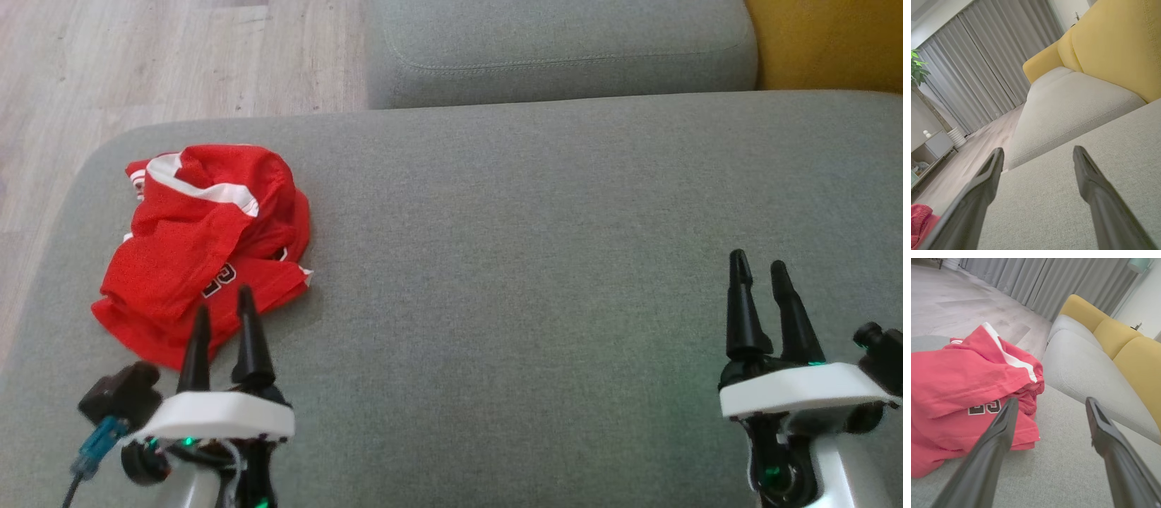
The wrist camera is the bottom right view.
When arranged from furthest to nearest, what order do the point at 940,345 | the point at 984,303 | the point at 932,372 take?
the point at 984,303 > the point at 940,345 > the point at 932,372

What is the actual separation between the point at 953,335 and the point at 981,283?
2.329 metres

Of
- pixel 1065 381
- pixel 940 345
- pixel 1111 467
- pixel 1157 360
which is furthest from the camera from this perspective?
pixel 1157 360

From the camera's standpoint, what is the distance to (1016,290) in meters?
3.380

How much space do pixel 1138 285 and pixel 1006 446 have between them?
139.84 inches

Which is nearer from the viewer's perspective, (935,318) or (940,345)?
(940,345)

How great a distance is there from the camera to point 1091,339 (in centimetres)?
174.0

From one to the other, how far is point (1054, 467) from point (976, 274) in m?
3.950

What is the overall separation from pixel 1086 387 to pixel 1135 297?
108.76 inches

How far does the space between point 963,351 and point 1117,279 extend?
378.7 cm

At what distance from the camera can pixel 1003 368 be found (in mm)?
212

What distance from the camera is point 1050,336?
1.845 m

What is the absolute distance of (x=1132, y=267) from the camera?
2601 mm

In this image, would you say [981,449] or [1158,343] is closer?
[981,449]

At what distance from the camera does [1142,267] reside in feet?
8.151

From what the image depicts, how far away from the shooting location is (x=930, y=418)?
0.174m

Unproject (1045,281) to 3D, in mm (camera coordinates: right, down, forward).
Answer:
(182, -1910, 3246)

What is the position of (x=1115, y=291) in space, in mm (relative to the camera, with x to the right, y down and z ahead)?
(1518, -1762, 3147)

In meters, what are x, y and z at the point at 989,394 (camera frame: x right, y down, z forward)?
(-0.049, 0.012, 0.189)

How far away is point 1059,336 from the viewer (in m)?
1.281

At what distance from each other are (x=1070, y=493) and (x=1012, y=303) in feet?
10.708

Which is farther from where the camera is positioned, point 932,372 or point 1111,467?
point 932,372

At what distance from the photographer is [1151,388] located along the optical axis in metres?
0.943
